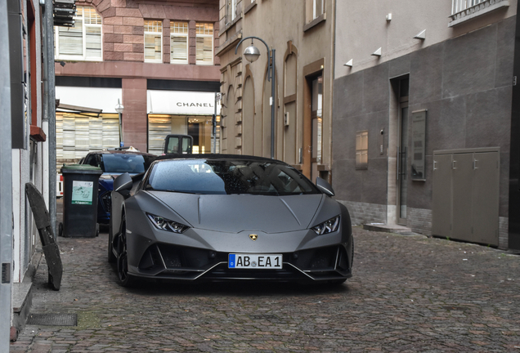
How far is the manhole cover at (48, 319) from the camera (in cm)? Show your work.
Edges: (27, 319), (77, 319)
Real span ≈ 36.0 cm
Span in the image = 77 - 27 = 50 px
Focal length ≈ 710 px
Depth = focal length · real span / span in the image = 710 · 36.0 / 50 = 511.2 cm
